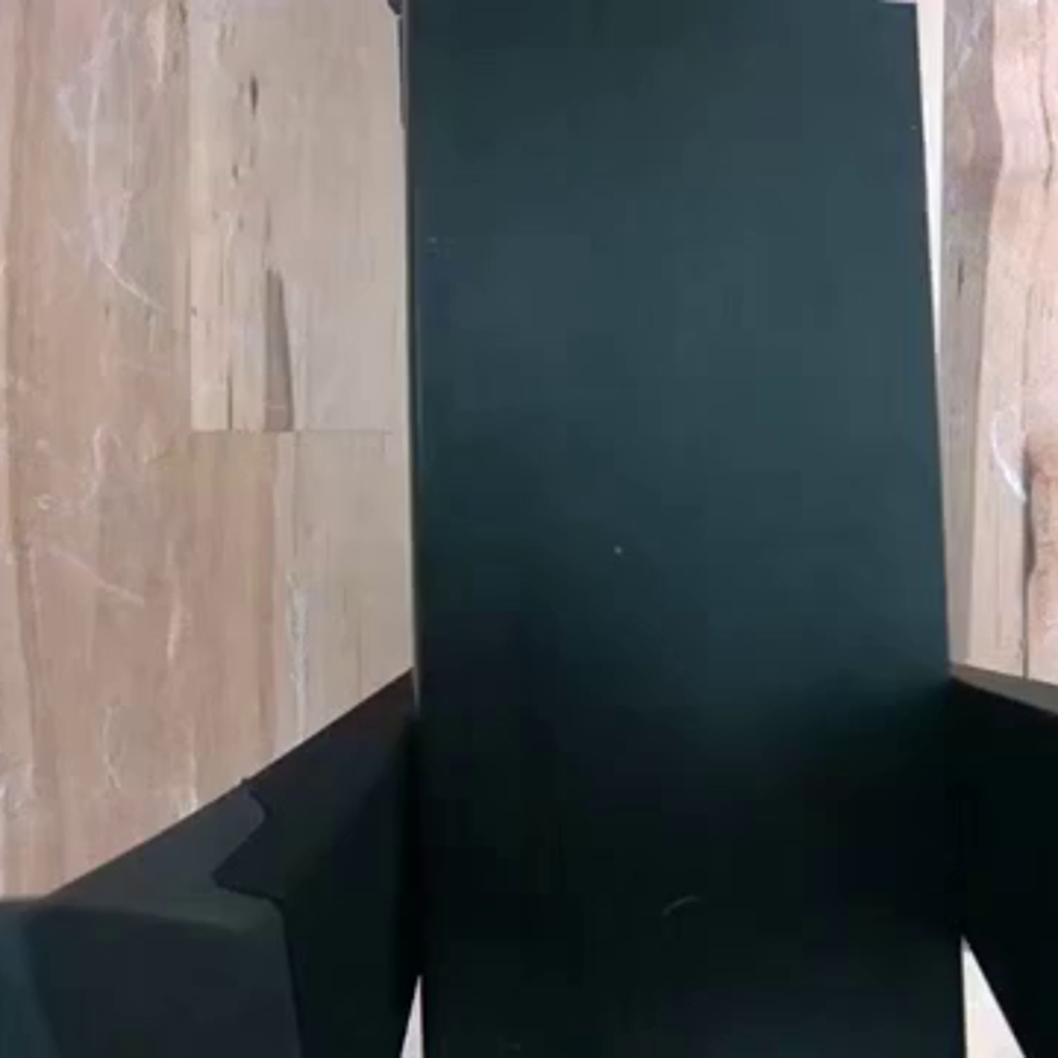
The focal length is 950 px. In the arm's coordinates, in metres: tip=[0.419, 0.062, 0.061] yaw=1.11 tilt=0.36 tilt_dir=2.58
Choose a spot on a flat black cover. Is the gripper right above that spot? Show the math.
Flat black cover: pixel (662, 530)
Spot straight below the gripper: (661, 699)
Error right in the image: about -0.004 m
Error up in the image: about 0.019 m
Image right, in the arm's axes = (cos(yaw), sin(yaw)) = (cos(1.11), sin(1.11)) = (0.445, 0.896)
Image up, in the arm's axes = (-sin(yaw), cos(yaw)) = (-0.896, 0.445)
Move = error right * image right + error up * image up = -0.004 * (0.445, 0.896) + 0.019 * (-0.896, 0.445) = (-0.019, 0.005) m
Target = tip + move = (0.419, 0.062) + (-0.019, 0.005) = (0.400, 0.067) m
Length of the move = sqrt((-0.019)^2 + 0.005^2) = 0.01965 m
Lined up (within 0.02 m)? 0.01965 < 0.02, so yes
